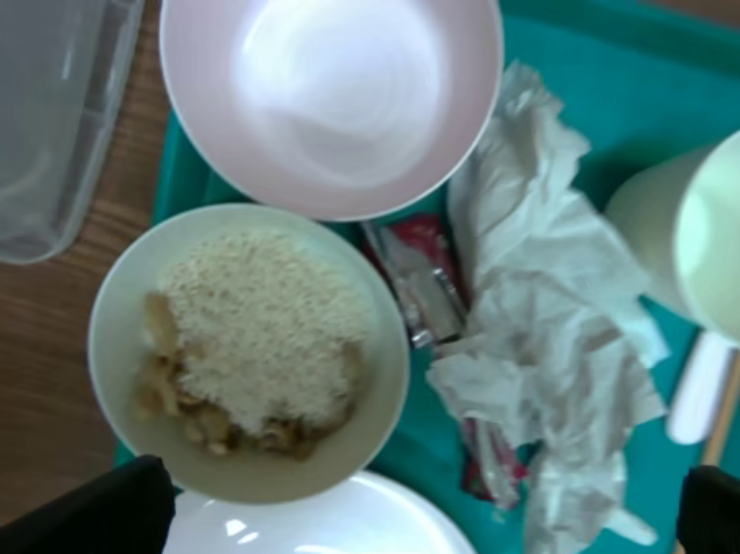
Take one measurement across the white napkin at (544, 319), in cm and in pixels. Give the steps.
Real span: about 8.5 cm
Opposite edges: (430, 370), (645, 276)
Apparent span = sqrt((645 - 430)^2 + (370 - 276)^2) = 235 px
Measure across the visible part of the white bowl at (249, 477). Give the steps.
Real span: about 11.9 cm
Opposite edges: (89, 353), (407, 353)
Apparent span = 407 - 89 = 318 px
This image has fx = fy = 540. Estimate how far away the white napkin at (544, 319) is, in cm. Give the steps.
Distance = focal length * real span / apparent span = 540 * 8.5 / 235 = 19.5 cm
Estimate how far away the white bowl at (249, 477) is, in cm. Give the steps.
Distance = focal length * real span / apparent span = 540 * 11.9 / 318 = 20.2 cm
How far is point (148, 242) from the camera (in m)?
0.19
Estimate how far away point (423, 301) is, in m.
0.22
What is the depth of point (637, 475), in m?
0.27
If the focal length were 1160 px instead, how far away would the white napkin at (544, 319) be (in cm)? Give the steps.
Distance = focal length * real span / apparent span = 1160 * 8.5 / 235 = 42.0 cm
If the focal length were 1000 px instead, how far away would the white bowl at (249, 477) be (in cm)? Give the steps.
Distance = focal length * real span / apparent span = 1000 * 11.9 / 318 = 37.4 cm
